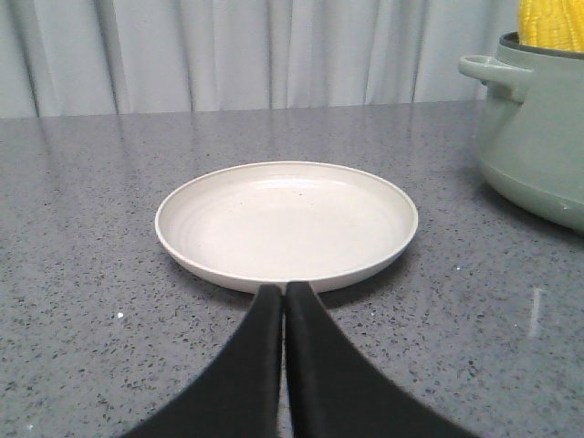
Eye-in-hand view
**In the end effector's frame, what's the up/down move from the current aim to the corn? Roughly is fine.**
up: 7 centimeters

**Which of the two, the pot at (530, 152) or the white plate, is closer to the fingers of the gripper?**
the white plate

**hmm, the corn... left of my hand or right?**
right

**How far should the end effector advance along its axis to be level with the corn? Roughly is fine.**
approximately 29 centimeters

